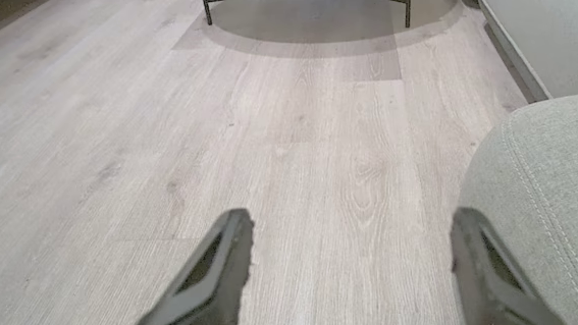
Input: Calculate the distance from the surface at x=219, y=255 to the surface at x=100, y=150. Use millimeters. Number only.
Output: 1168
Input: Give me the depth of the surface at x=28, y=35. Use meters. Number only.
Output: 1.99
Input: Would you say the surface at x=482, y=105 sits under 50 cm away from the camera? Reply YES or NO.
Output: NO
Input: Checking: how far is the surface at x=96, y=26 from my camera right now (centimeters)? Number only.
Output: 198
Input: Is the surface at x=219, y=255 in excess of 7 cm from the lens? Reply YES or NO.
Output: YES
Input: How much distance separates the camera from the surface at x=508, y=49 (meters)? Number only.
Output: 1.22
